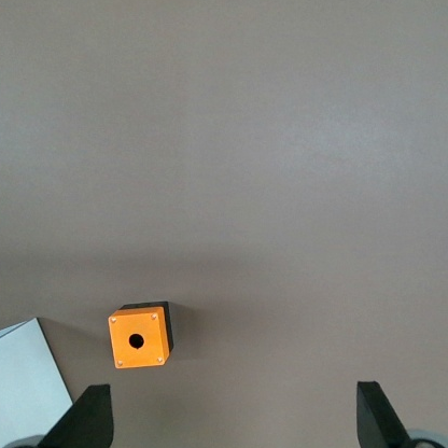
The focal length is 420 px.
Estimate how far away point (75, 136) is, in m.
0.613
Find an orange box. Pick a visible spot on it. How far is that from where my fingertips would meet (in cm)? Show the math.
Where the fingertips would meet: pixel (234, 389), depth ≈ 16.4 cm
Orange box: pixel (141, 326), depth ≈ 58.3 cm
Ahead = object depth - fingertip depth = 58.3 - 16.4 = 41.9 cm
Right of the fingertips ≈ -15.8 cm
Down from the fingertips ≈ 6.6 cm
Distance = √(ahead² + right² + down²) = √(41.9² + (-15.8)² + 6.6²) = 45.3 cm
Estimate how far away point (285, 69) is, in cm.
59.6
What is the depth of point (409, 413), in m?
0.658
